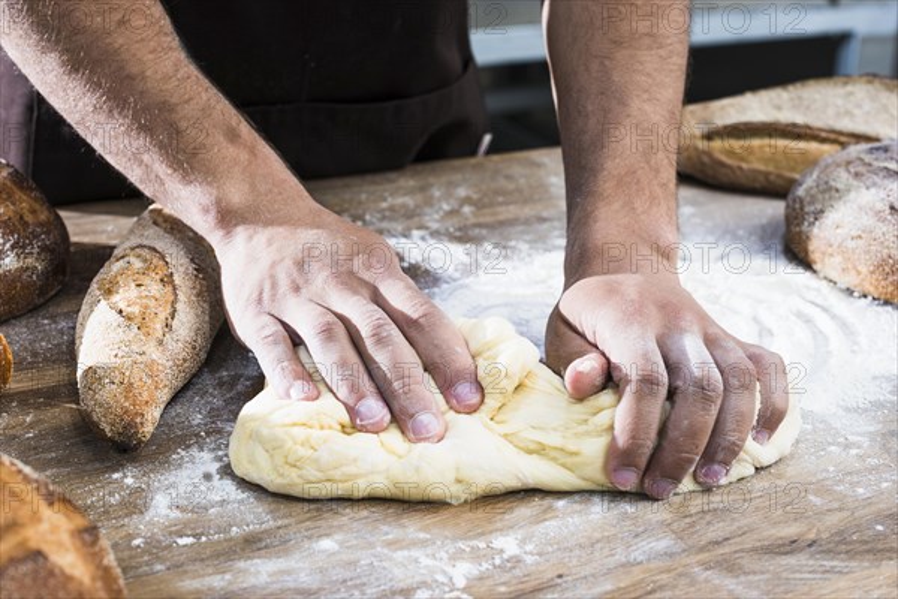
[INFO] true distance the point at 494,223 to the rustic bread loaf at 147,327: 38.8 centimeters.
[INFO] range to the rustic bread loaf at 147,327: 102.1 centimeters.
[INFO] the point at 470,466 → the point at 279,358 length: 14.3 centimeters.
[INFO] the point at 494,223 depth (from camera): 131.9 centimeters.
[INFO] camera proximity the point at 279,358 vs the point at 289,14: The point at 279,358.
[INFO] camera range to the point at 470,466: 93.4 centimeters.
